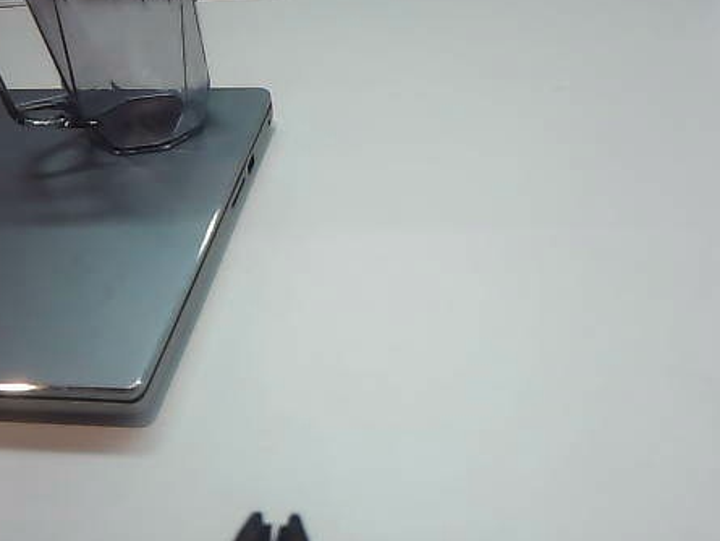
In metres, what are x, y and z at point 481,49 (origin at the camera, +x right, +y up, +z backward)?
(0.081, 0.148, -0.491)

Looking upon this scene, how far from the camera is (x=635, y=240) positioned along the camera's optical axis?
324 millimetres

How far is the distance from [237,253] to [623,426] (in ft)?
0.58

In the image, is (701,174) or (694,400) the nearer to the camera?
(694,400)

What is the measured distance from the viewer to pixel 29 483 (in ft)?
0.80

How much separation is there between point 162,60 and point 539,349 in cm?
21.8

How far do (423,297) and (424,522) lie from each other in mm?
103

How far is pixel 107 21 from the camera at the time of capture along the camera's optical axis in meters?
0.33

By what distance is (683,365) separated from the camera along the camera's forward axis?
0.879 ft

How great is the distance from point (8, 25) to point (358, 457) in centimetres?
51.4

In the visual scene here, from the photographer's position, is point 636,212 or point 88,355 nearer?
point 88,355

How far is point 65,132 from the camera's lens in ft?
1.29

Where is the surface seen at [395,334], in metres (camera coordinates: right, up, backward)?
(0.014, -0.025, -0.289)

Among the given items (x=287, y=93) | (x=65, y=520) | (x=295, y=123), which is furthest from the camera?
(x=287, y=93)

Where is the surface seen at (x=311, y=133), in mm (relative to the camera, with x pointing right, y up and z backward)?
(-28, 78, -417)

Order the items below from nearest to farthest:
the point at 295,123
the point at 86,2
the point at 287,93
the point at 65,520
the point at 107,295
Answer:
the point at 65,520, the point at 107,295, the point at 86,2, the point at 295,123, the point at 287,93

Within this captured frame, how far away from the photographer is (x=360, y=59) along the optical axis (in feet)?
1.62

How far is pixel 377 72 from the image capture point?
1.559ft

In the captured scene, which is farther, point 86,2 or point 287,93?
point 287,93

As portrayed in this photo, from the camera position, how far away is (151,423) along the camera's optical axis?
0.858 feet

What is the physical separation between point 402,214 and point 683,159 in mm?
146

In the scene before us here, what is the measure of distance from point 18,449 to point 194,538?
0.08 m

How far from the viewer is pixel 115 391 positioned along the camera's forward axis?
0.25m
